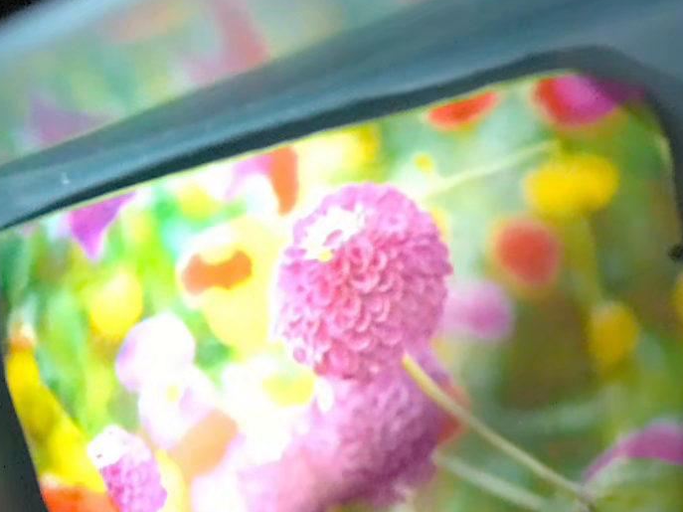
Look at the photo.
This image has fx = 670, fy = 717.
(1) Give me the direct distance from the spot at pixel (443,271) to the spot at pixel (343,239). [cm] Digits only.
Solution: 1.5
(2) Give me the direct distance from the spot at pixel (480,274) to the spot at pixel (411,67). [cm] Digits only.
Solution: 3.1
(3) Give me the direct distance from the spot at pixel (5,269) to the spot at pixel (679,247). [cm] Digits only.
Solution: 11.6
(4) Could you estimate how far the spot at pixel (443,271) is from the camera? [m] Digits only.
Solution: 0.088
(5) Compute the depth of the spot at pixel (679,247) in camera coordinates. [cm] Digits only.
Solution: 8.0
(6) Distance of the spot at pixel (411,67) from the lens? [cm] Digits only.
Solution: 9.7
